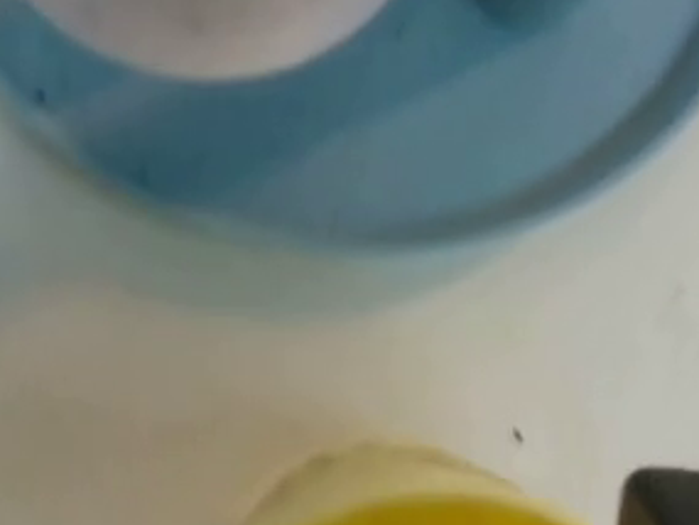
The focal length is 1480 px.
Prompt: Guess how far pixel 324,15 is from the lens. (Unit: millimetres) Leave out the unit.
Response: 268

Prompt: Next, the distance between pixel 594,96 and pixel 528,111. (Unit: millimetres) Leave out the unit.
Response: 16

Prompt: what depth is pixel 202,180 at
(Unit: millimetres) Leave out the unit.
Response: 318

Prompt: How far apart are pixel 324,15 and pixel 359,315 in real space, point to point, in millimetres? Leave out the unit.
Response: 78

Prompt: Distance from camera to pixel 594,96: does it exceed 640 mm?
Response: no

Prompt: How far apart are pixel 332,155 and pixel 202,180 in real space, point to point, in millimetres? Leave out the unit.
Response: 29

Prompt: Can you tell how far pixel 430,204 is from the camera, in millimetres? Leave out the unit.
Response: 327

